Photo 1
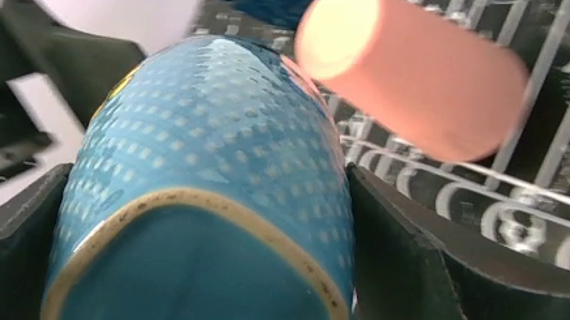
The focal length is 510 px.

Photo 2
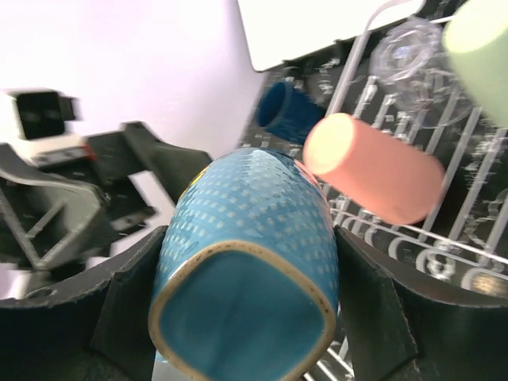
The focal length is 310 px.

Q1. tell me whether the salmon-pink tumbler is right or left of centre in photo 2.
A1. right

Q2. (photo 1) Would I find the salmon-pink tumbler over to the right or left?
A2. right

